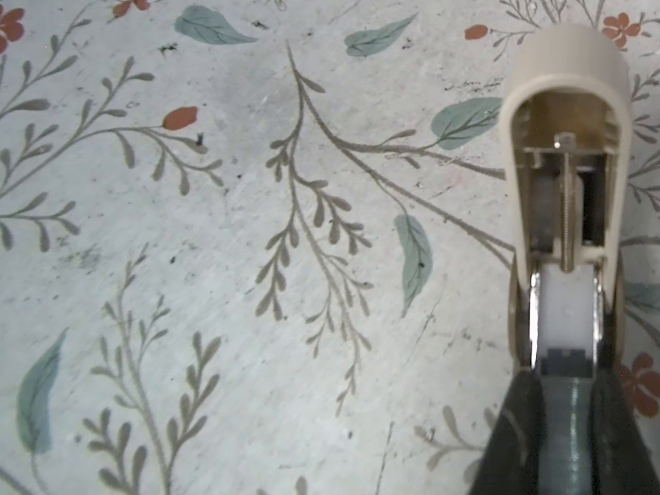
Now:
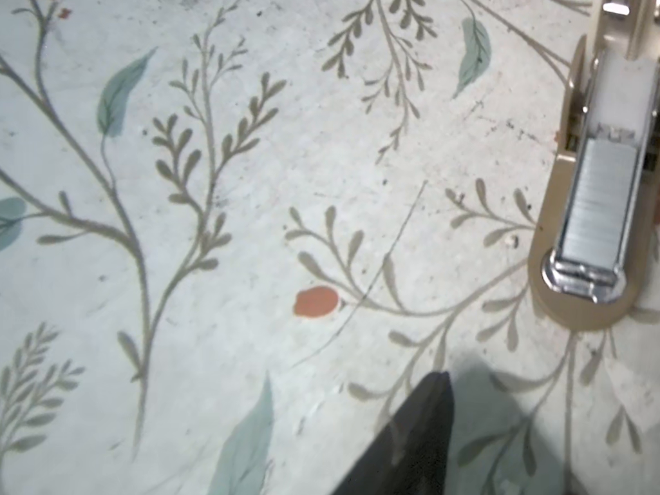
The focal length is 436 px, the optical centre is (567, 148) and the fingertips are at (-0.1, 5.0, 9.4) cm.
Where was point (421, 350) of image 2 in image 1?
out of view
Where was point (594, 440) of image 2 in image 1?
out of view
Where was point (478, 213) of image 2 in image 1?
[451, 446]
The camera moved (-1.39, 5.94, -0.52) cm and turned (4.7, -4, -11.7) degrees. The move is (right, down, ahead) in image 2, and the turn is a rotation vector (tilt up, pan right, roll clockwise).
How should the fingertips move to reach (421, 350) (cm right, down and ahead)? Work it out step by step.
Same point in image 1: out of view, so can't triangulate
Depth by eye ≈ 10.3 cm
Right of the camera ≈ -3.5 cm
Down from the camera ≈ 4.5 cm
Offset = (right, down, depth) - fingertips = (-3.5, 4.5, 10.3) - (-0.1, 5.0, 9.4) = (-3.4, -0.5, 0.9) cm
Is that point where the fingertips would close? maybe
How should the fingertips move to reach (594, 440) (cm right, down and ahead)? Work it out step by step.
Same point in image 1: out of view, so can't triangulate
Depth by eye ≈ 9.6 cm
Right of the camera ≈ 0.6 cm
Down from the camera ≈ 6.0 cm
Offset = (right, down, depth) - fingertips = (0.6, 6.0, 9.6) - (-0.1, 5.0, 9.4) = (0.7, 1.0, 0.2) cm
Is that point where the fingertips would close? yes
